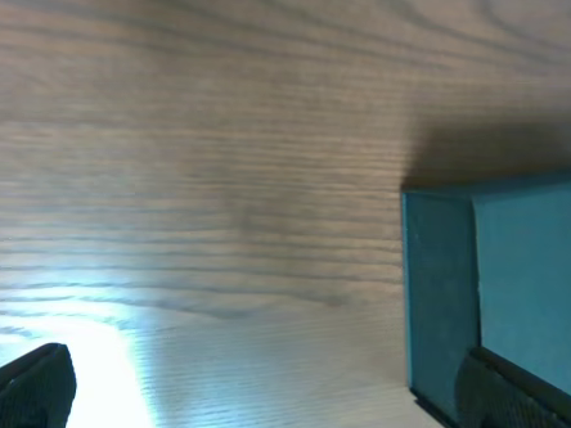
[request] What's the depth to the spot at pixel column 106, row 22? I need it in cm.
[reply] 26.4 cm
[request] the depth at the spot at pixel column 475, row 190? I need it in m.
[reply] 0.307 m
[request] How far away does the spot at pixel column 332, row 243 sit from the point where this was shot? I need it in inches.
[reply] 13.2 in
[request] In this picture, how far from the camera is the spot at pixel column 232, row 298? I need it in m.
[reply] 0.314 m
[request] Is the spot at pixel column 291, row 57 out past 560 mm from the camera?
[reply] No
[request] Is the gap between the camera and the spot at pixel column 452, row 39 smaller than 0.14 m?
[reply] No
